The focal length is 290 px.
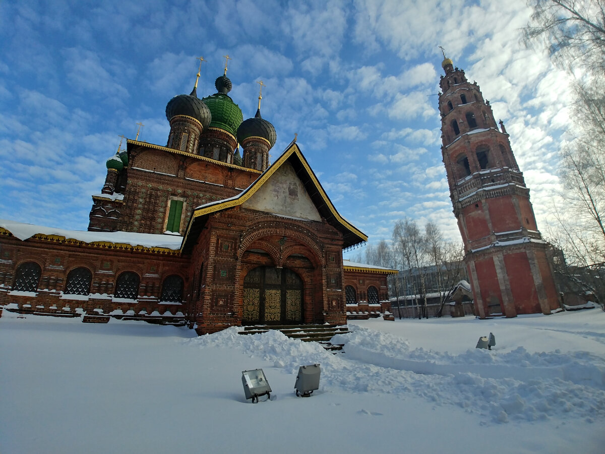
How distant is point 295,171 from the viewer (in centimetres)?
1214

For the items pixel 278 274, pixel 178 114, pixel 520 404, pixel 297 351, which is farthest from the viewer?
pixel 178 114

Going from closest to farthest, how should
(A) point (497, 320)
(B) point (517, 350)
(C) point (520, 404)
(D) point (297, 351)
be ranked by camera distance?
1. (C) point (520, 404)
2. (B) point (517, 350)
3. (D) point (297, 351)
4. (A) point (497, 320)

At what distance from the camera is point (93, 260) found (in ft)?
42.5

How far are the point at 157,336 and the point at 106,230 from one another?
45.5 ft

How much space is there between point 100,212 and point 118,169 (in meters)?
5.74

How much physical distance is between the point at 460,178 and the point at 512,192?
173 inches

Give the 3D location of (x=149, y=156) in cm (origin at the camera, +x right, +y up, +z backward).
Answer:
(-1029, 474, -1953)

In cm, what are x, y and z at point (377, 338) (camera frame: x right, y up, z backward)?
(199, -297, -771)

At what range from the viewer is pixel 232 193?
2120 cm

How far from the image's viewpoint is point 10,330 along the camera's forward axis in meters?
8.55

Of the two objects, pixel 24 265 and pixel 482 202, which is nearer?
pixel 24 265

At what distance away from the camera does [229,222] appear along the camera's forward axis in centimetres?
1018

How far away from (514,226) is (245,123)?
22.3 m

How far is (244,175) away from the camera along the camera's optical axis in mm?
22078

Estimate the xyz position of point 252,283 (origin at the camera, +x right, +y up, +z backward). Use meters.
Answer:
(-1.92, -2.17, -11.18)

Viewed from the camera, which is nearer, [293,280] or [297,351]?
[297,351]

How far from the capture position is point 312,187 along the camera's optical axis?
11914 mm

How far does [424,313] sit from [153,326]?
84.0 ft

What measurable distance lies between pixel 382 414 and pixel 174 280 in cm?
1279

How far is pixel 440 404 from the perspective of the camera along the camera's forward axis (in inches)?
142

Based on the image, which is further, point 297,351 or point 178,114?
point 178,114

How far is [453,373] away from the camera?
4.91 metres
